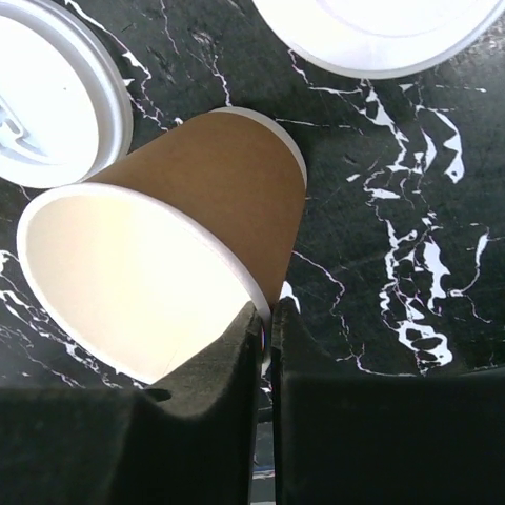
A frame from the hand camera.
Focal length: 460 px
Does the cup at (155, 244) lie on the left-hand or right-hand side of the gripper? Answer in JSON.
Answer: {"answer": "left"}
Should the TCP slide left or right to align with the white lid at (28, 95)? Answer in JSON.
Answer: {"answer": "left"}
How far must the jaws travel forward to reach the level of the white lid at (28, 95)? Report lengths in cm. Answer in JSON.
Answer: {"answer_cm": 10.0}
